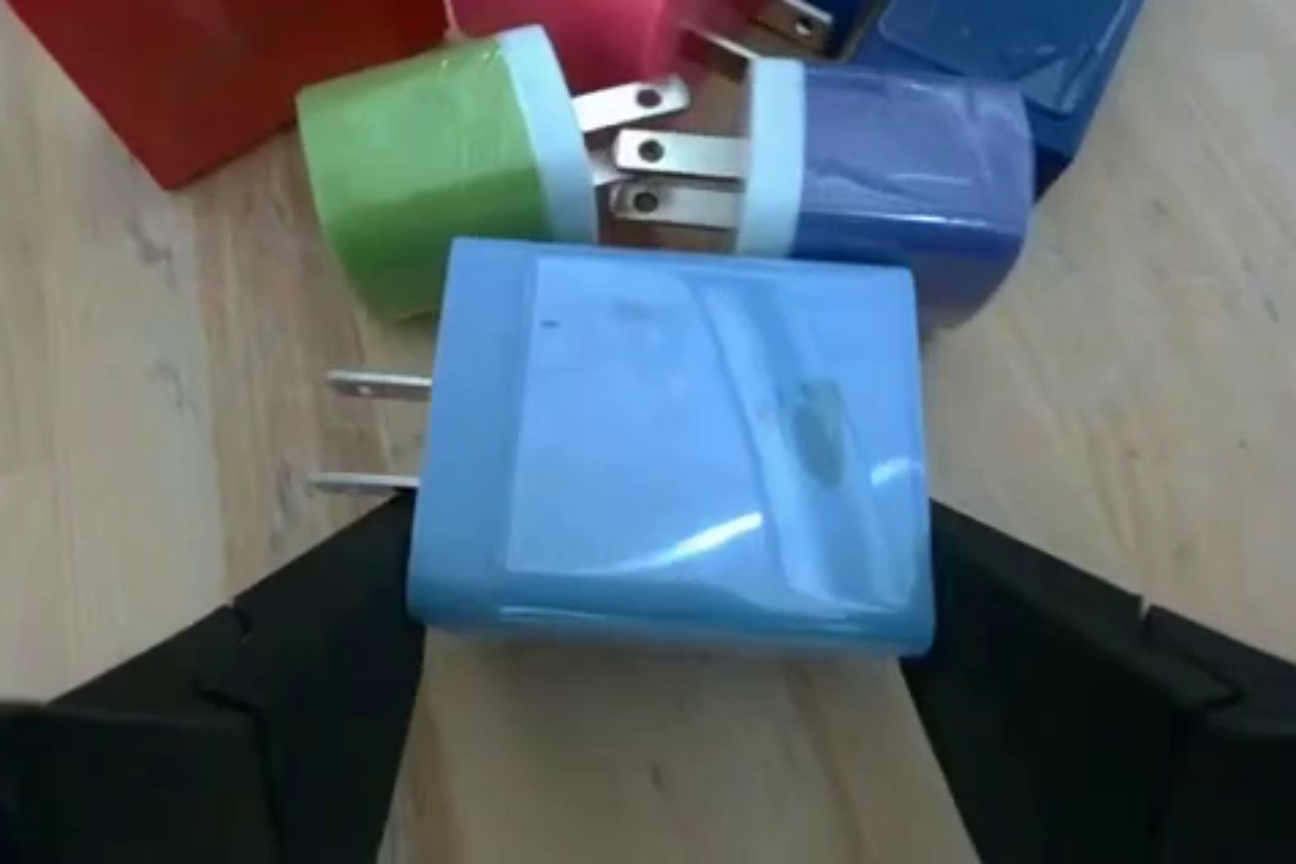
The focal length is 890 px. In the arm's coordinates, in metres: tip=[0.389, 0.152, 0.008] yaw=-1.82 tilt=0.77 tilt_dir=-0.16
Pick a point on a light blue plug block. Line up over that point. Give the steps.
Light blue plug block: at (672, 441)
Spot straight below the gripper: (652, 529)
Offset right in the image ≈ 0.002 m
Offset up in the image ≈ 0.005 m
Image right, in the arm's axes = (cos(yaw), sin(yaw)) = (cos(-1.82), sin(-1.82)) = (-0.247, -0.969)
Image up, in the arm's axes = (-sin(yaw), cos(yaw)) = (0.969, -0.247)
Move = offset right * image right + offset up * image up = 0.002 * (-0.247, -0.969) + 0.005 * (0.969, -0.247) = (0.004, -0.003) m
New position = tip + move = (0.389, 0.152) + (0.004, -0.003) = (0.393, 0.149) m
Length of the move = sqrt(0.004^2 + (-0.003)^2) = 0.005 m
Lined up already (within 0.02 m)? 0.005 < 0.02, so yes
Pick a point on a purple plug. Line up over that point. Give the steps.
Purple plug: at (903, 158)
Spot straight below the gripper: (652, 529)
Offset right in the image ≈ 0.030 m
Offset up in the image ≈ 0.039 m
Image right, in the arm's axes = (cos(yaw), sin(yaw)) = (cos(-1.82), sin(-1.82)) = (-0.247, -0.969)
Image up, in the arm's axes = (-sin(yaw), cos(yaw)) = (0.969, -0.247)
Move = offset right * image right + offset up * image up = 0.030 * (-0.247, -0.969) + 0.039 * (0.969, -0.247) = (0.030, -0.039) m
New position = tip + move = (0.389, 0.152) + (0.030, -0.039) = (0.419, 0.113) m
Length of the move = sqrt(0.030^2 + (-0.039)^2) = 0.049 m
Lined up already (within 0.02 m)? 0.049 >= 0.02, so no
